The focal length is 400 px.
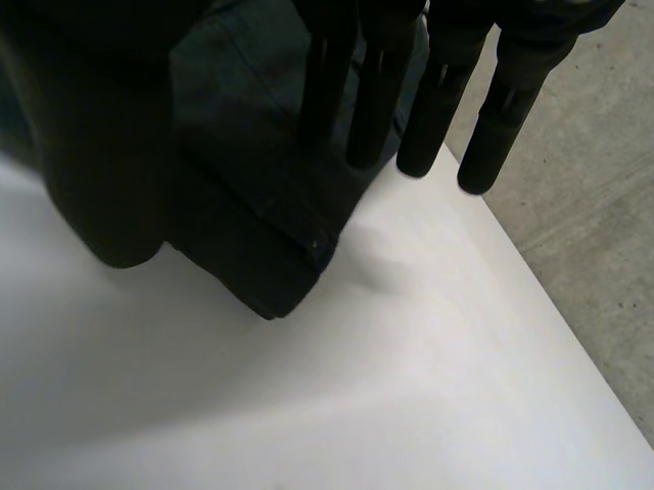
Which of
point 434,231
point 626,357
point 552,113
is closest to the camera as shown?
point 434,231

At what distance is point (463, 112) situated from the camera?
1.932 ft

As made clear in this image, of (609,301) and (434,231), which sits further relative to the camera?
(609,301)

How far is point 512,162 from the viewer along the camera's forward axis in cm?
53.2

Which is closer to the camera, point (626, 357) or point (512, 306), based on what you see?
point (512, 306)

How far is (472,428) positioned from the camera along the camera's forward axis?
0.192 m

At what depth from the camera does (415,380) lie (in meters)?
0.186

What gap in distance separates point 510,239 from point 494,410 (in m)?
0.349

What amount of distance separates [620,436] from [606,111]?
0.350 m

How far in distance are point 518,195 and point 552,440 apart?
0.353 m

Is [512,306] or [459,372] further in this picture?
[512,306]

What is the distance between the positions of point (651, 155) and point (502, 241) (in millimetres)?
176

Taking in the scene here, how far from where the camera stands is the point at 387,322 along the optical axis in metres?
0.198

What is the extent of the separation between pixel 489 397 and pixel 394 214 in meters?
0.130

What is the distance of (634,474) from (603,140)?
346 millimetres

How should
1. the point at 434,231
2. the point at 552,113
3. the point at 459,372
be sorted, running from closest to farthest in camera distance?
1. the point at 459,372
2. the point at 434,231
3. the point at 552,113

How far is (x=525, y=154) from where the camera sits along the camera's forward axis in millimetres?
522

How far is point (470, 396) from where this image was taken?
0.207 m

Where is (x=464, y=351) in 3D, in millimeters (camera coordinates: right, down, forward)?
(80, 63, 228)

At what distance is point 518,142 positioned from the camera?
530mm

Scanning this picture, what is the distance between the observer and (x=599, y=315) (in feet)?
1.446

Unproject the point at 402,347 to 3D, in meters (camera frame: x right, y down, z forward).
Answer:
(0.038, 0.051, 0.193)

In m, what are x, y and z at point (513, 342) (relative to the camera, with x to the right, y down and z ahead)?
(0.139, 0.074, 0.293)
